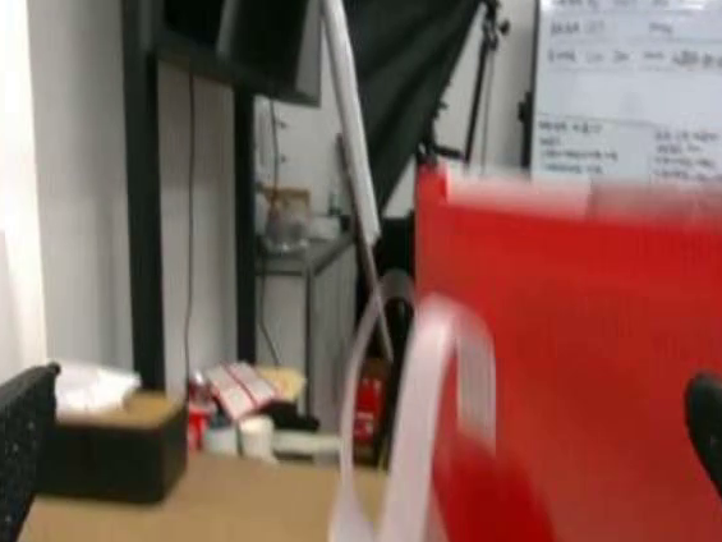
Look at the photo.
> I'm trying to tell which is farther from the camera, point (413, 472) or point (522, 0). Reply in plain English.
Point (522, 0) sits farther back.
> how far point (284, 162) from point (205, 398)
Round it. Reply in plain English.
roughly 5 feet
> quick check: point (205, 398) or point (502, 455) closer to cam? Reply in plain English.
Point (502, 455) is nearer the lens.
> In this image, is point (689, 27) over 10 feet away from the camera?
No.
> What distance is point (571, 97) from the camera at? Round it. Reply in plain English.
About 8 feet from the camera.
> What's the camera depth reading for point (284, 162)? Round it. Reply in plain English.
Around 9 feet.
